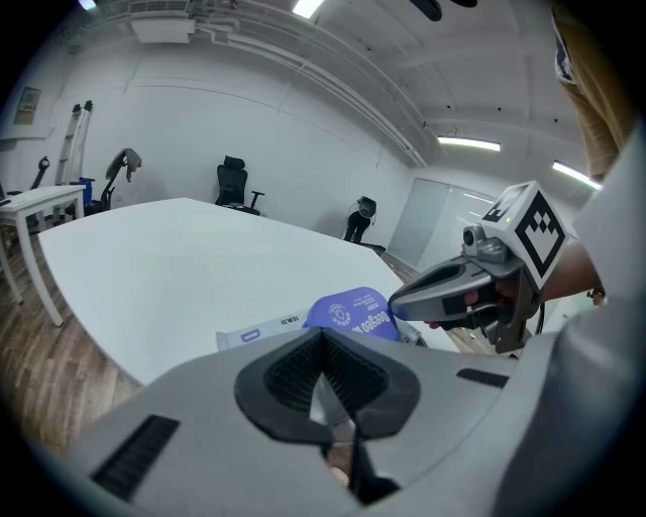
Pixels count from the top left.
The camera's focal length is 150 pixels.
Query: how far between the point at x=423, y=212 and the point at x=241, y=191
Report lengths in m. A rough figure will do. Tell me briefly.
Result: The distance is about 4.3 meters.
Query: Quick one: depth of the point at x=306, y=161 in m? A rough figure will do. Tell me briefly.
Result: The point at x=306, y=161 sits about 2.5 meters away.
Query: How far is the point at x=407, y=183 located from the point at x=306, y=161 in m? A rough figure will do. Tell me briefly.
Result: Around 3.3 meters.
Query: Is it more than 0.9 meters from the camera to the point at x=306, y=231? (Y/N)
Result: N
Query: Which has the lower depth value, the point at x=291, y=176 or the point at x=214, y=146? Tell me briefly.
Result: Closer: the point at x=214, y=146
